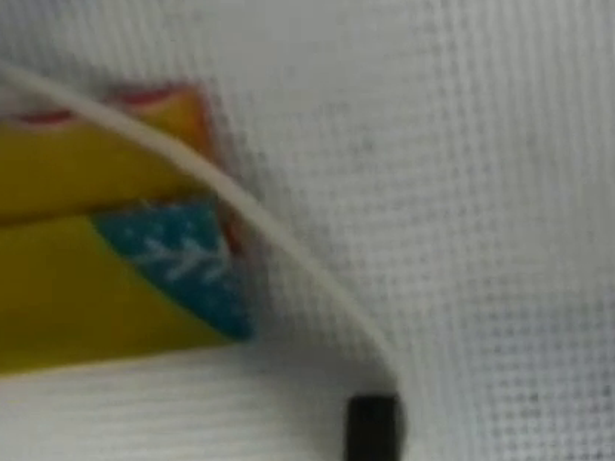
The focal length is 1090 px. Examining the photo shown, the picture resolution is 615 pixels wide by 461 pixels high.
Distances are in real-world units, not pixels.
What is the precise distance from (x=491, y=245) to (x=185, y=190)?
1.78 inches

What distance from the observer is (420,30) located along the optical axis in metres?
0.148

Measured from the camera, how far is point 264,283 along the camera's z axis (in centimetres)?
16.8

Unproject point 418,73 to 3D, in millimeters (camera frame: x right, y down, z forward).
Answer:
(15, -21, 150)

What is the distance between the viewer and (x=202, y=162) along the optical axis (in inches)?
6.12

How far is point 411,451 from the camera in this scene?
0.581ft

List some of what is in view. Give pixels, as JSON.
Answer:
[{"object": "pale mesh blind", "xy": [554, 162]}]

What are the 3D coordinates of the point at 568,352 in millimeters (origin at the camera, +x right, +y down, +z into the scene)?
(40, 19, 165)

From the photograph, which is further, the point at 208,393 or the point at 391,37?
the point at 208,393

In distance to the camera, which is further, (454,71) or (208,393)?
(208,393)

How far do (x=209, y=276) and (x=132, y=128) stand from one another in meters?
0.023

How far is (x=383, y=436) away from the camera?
146mm

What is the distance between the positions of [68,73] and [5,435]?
2.65 inches

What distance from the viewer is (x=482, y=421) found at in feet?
0.566

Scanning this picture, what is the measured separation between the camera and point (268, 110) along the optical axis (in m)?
0.156

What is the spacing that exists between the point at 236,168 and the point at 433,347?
0.041 meters

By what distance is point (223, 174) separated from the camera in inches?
6.20
